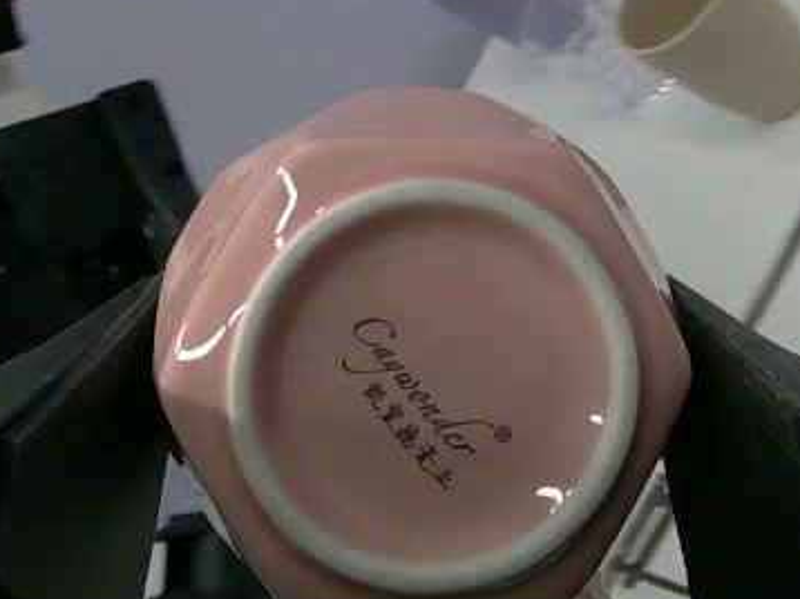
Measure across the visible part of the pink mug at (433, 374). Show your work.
True span: about 6.1 cm
Edge pixels: (160, 319), (670, 423)
Span in pixels = sqrt((670 - 160)^2 + (423 - 319)^2) = 520 px
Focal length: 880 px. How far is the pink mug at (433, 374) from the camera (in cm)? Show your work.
Depth = focal length * true span / span in pixels = 880 * 6.1 / 520 = 10.3 cm
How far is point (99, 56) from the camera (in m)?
0.74
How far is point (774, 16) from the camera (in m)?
0.47
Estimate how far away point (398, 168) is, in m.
0.10
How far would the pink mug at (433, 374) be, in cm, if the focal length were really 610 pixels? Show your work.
Depth = focal length * true span / span in pixels = 610 * 6.1 / 520 = 7.2 cm
